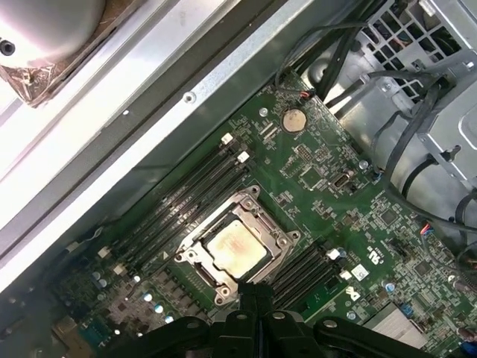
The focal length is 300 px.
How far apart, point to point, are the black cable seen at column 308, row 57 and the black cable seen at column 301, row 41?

60 millimetres or so.

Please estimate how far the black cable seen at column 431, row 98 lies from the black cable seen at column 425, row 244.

Just about 131 millimetres.

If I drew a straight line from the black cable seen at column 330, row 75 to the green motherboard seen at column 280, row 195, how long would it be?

Roughly 117 millimetres.

